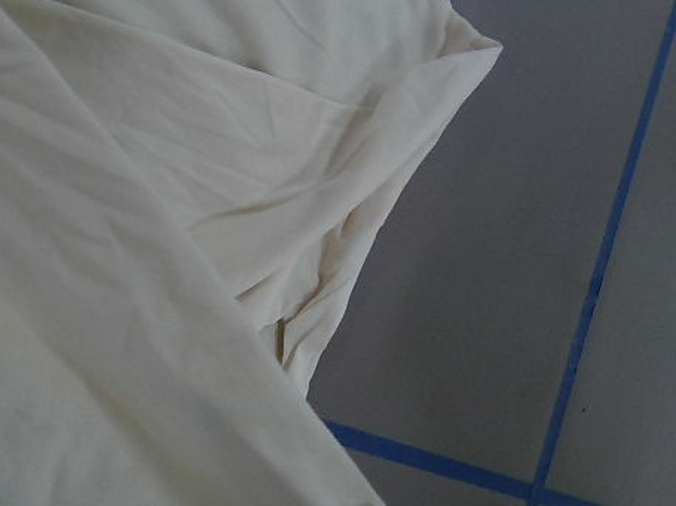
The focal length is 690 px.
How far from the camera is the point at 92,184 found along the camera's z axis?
20.5cm

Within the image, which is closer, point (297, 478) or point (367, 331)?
point (297, 478)

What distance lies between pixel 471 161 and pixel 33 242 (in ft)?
0.813

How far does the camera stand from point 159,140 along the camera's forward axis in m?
0.286

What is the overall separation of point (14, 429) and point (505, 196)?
285mm

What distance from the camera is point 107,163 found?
207 millimetres

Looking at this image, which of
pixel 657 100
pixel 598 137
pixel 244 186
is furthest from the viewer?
pixel 657 100

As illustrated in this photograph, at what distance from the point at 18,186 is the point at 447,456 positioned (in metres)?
0.268

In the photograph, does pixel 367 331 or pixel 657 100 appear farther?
pixel 657 100

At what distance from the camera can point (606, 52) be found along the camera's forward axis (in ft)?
1.448

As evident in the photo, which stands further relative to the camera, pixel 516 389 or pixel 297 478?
pixel 516 389

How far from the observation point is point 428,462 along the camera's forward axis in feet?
1.223

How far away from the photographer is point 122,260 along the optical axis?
202 millimetres

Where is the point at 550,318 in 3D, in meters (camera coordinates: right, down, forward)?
(0.128, 0.039, 0.421)

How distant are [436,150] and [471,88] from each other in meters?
0.044

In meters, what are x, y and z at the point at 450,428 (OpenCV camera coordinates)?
(0.062, 0.096, 0.381)

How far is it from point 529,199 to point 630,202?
0.094 m

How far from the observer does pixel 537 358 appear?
415mm

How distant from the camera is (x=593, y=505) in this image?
44.5 cm

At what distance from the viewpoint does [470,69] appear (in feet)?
1.105

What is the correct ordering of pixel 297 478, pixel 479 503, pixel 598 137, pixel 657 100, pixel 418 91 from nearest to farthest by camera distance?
pixel 297 478 → pixel 418 91 → pixel 479 503 → pixel 598 137 → pixel 657 100

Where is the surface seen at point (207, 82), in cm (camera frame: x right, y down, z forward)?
(-5.6, -7.3, 29.5)

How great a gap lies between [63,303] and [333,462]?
0.302 ft
